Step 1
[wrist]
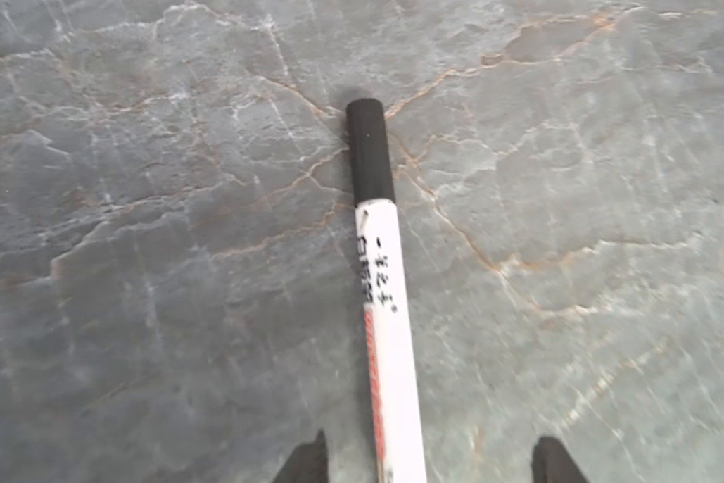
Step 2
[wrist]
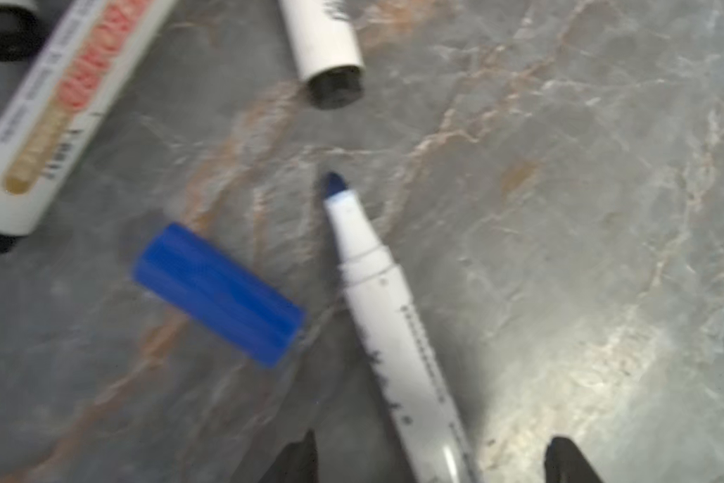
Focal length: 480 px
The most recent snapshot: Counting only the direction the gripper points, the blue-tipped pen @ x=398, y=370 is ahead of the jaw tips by 17 mm.
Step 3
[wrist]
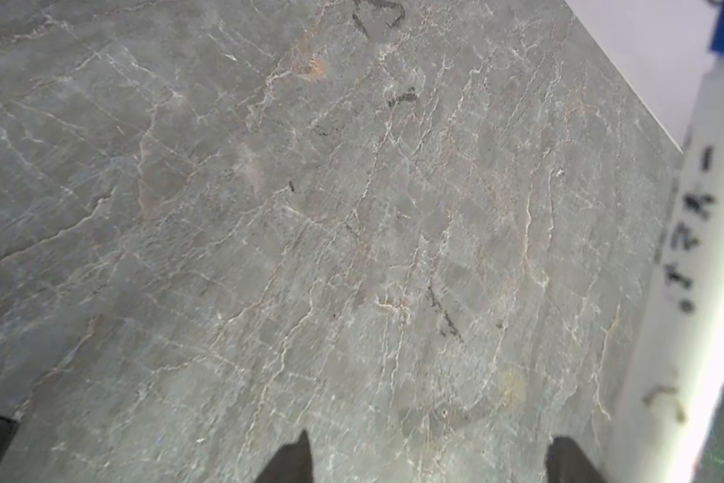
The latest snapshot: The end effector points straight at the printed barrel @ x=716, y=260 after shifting 39 mm right and 53 mm up.
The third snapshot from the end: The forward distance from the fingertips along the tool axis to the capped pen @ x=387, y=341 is 51 mm.
